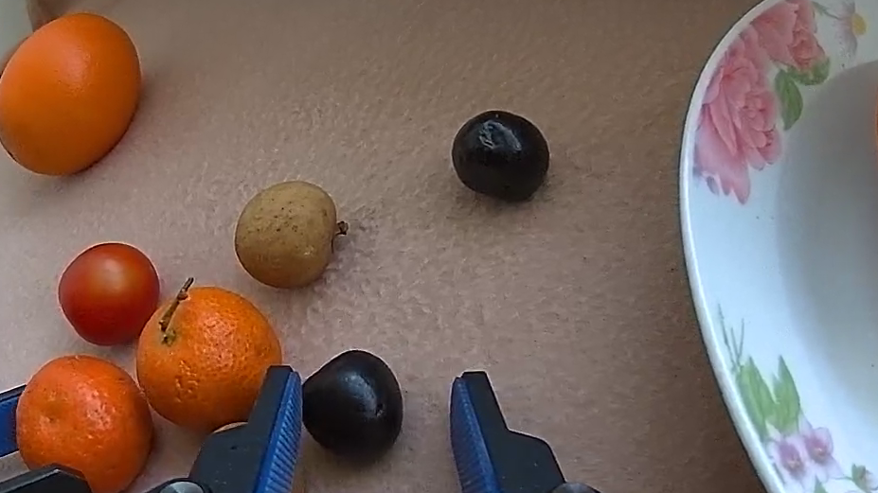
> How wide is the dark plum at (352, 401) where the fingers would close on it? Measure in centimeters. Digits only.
2.3
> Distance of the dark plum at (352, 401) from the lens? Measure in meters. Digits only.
0.121
